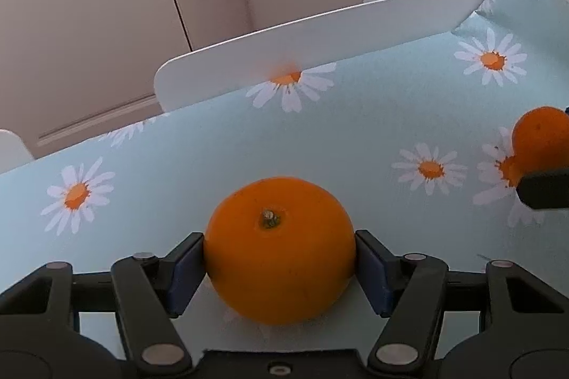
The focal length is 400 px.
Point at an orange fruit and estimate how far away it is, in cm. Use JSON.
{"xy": [278, 246], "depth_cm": 12.1}
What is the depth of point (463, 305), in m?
0.092
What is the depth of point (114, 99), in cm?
118.7
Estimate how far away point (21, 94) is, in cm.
105.5
